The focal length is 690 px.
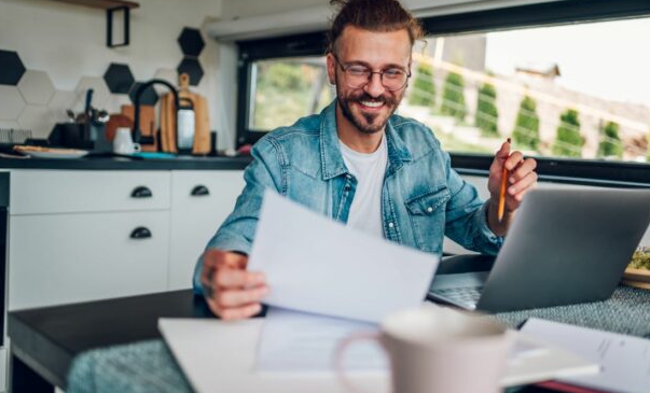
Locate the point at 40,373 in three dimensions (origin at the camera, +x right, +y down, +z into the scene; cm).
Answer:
(-34, 21, 82)

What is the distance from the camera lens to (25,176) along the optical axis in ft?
7.89

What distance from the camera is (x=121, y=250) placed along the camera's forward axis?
2714mm

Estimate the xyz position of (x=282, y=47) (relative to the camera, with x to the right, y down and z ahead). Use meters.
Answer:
(-0.21, -0.73, 3.40)

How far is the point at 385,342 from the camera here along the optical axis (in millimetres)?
496

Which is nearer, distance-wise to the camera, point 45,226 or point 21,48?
point 45,226

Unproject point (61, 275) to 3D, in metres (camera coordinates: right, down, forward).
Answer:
(-0.97, 0.29, 2.55)

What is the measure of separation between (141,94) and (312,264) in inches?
108

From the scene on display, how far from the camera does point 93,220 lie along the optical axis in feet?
8.57

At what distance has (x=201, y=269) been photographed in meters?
1.05

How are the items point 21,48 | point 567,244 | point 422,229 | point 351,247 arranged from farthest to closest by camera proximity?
point 21,48 > point 422,229 > point 567,244 > point 351,247

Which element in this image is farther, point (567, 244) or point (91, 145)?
point (91, 145)

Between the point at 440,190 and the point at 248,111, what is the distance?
7.22 feet

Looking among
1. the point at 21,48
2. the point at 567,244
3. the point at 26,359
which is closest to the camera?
the point at 26,359

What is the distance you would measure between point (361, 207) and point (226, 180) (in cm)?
151

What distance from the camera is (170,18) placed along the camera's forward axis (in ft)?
11.3

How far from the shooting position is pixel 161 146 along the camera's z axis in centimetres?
336

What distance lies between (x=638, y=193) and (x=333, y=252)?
0.57m

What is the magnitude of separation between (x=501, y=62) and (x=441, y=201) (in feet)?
3.76

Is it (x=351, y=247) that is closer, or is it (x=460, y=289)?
(x=351, y=247)

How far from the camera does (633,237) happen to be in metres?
1.10

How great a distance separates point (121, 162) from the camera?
2.62 meters

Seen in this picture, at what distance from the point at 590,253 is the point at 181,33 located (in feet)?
9.25
